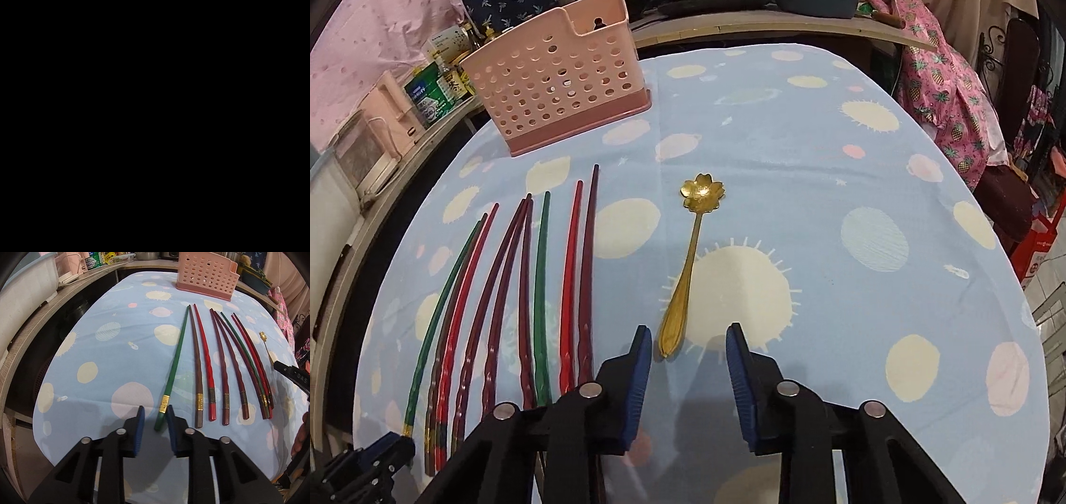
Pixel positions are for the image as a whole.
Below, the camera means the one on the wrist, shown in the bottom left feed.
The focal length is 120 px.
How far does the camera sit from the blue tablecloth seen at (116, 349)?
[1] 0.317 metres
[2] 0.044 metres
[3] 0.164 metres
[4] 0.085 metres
3
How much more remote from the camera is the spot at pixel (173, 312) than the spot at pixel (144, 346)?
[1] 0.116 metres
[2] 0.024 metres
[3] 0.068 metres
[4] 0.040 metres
4
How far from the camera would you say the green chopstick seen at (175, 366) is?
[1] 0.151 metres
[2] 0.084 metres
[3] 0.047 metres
1
